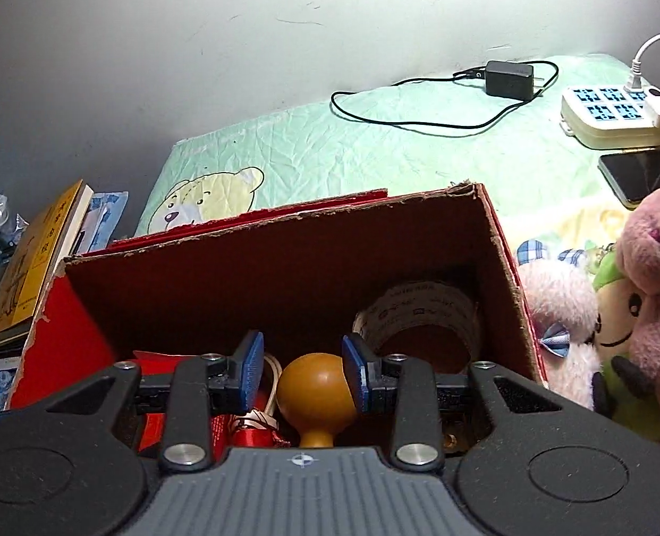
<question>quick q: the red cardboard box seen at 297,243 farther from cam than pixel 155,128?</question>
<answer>nope</answer>
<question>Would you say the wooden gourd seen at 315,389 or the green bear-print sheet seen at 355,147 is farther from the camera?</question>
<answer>The green bear-print sheet sits farther back.</answer>
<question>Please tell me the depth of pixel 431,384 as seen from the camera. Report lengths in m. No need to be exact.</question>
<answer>That's 0.09 metres.</answer>
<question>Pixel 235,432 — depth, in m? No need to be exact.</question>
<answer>That's 0.23 metres.</answer>
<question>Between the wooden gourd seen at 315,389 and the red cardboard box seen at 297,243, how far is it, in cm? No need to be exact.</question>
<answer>Straight line: 9 centimetres.</answer>
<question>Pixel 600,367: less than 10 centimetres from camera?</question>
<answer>nope</answer>
